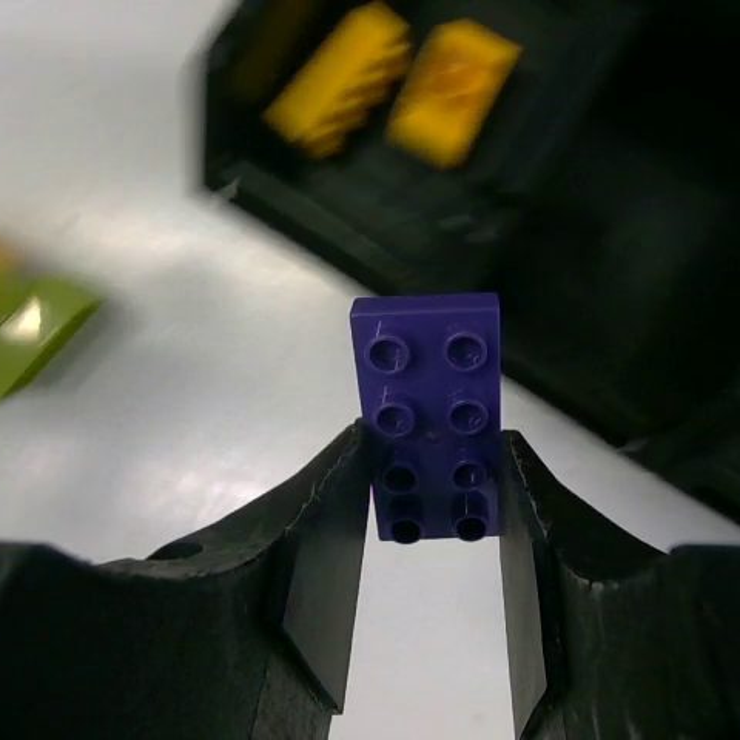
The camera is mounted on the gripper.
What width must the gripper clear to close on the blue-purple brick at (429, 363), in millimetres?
30
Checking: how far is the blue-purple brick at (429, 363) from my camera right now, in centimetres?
13.2
